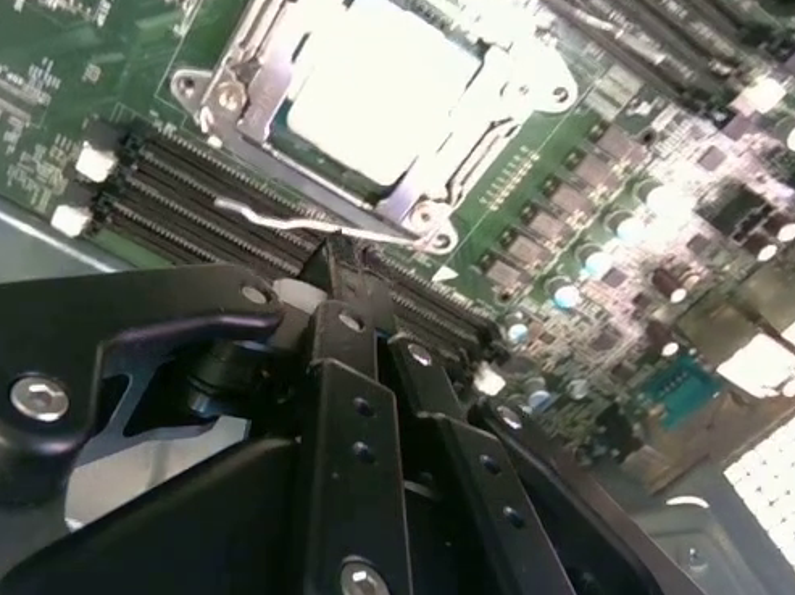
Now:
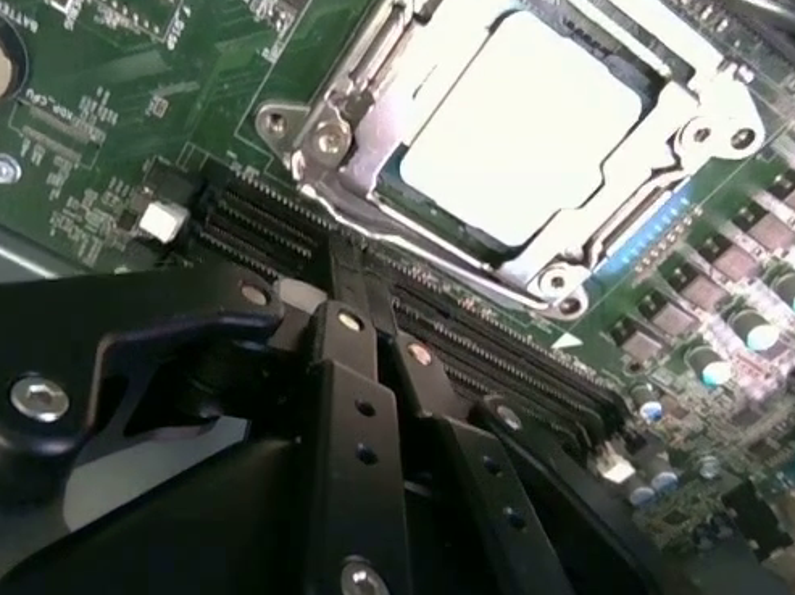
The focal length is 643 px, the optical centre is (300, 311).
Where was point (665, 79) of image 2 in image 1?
[488, 45]
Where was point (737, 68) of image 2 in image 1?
[545, 36]
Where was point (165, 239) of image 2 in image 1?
[98, 180]
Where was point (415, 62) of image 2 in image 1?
[290, 32]
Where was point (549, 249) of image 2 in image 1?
[415, 189]
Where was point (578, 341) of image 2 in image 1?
[454, 273]
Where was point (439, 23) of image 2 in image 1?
[306, 1]
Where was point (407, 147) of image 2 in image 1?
[291, 102]
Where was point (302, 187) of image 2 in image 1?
[209, 139]
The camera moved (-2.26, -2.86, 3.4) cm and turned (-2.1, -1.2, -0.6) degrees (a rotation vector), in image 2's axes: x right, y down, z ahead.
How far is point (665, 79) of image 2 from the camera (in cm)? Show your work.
Same point in image 1: (488, 45)
Lens distortion: small
Corrected for the turn = (488, 45) rotated by (2.1, 1.2, 0.6) degrees = (509, 17)
Shift in x = 509 - 665 = -156 px
Pixels from centre = 509 - 300 = 209 px
Depth = (focal length · move right - pixels from centre · move ahead) / shift = (643 · (-2.26) - 209 · 3.4) / (-156) = (-1453.18 - 710.6) / (-156) = -2163.78 / (-156) = 13.9 cm
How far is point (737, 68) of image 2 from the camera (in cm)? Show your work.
Same point in image 1: (545, 36)
Lens distortion: too large to triangulate
Depth by eye ≈ 13.6 cm
